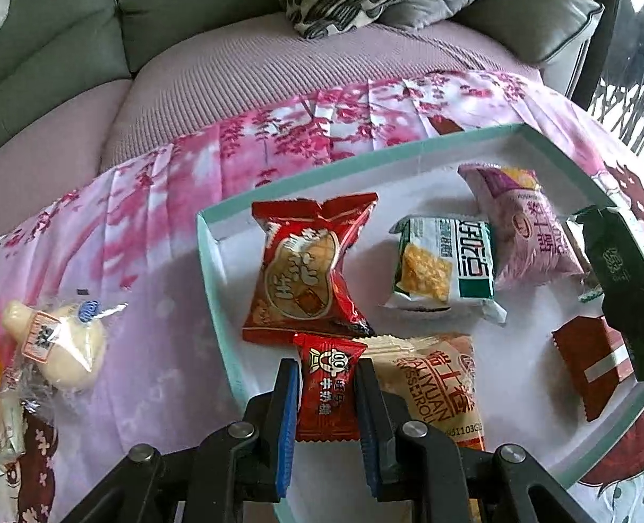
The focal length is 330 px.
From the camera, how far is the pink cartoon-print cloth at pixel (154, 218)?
24.2cm.
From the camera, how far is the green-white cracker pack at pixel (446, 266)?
15.9cm.
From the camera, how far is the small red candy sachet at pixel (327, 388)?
11.1cm.
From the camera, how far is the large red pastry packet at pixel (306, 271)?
14.8cm.
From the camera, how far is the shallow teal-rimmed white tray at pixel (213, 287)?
17.3cm.
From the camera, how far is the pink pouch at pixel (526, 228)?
15.9cm.
